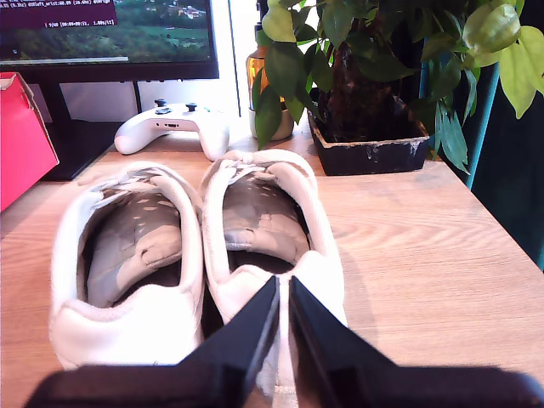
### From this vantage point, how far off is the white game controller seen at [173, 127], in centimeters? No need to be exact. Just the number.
52

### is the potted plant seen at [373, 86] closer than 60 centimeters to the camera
Yep

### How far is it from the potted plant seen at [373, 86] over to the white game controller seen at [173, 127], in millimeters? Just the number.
262

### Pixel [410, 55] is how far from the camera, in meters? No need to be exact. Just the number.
0.46

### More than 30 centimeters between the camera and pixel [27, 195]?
Yep

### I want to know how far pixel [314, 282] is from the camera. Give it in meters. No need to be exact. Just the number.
0.19

